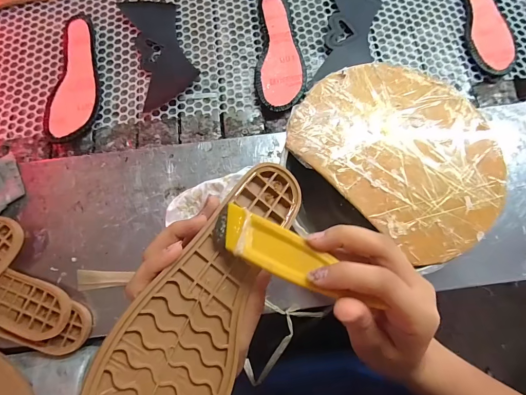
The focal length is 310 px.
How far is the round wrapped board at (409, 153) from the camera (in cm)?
35.7
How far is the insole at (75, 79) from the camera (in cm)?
49.4
